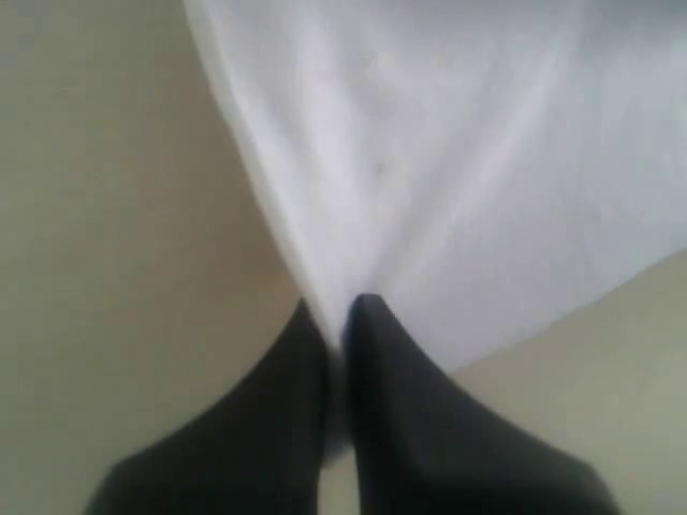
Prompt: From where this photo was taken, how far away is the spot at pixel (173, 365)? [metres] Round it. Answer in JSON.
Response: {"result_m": 0.14}

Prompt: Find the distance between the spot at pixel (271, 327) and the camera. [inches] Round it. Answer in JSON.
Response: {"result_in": 6}

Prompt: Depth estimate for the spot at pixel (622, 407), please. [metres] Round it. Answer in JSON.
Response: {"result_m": 0.20}

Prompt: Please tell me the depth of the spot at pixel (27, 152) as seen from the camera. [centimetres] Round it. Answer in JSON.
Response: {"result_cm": 12}

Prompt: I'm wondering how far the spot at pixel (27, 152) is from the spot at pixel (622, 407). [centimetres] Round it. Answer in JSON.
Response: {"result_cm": 21}

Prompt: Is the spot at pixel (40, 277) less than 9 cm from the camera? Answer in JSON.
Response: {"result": false}

